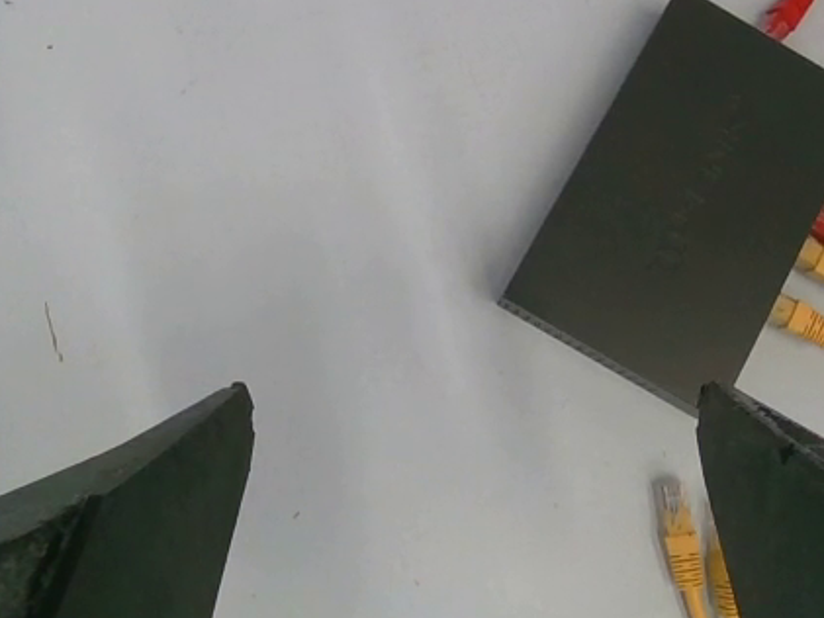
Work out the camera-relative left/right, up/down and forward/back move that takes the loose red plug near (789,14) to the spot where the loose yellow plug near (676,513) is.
Left by 5.9 cm, down by 21.8 cm, back by 3.0 cm.
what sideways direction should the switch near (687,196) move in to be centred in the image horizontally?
Left.
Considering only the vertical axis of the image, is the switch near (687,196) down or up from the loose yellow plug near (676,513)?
Up.
